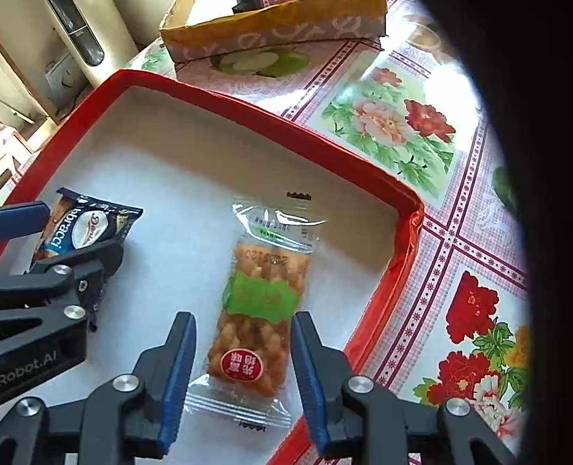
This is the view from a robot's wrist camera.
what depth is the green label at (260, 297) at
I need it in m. It's about 0.137 metres away.
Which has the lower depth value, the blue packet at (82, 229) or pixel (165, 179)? The blue packet at (82, 229), it seems.
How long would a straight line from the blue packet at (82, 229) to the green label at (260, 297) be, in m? ~0.100 metres
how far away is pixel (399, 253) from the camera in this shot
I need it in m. 0.142 metres or so.
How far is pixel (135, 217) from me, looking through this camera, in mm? Roughly 156 millimetres.
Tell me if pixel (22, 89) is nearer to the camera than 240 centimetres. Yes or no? Yes.
